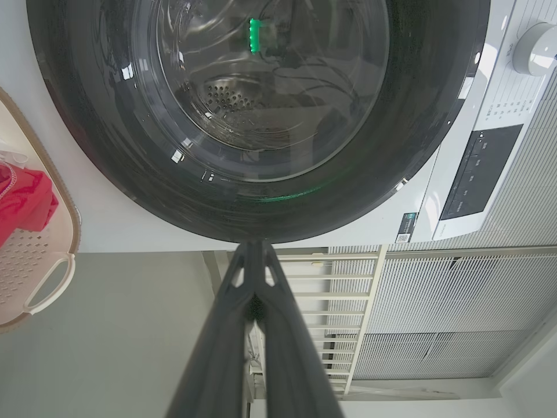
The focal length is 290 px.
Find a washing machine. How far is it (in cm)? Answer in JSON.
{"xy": [296, 122], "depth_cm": 40.3}
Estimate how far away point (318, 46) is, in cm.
35.2
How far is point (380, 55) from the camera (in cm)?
33.2
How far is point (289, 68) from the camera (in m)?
0.371
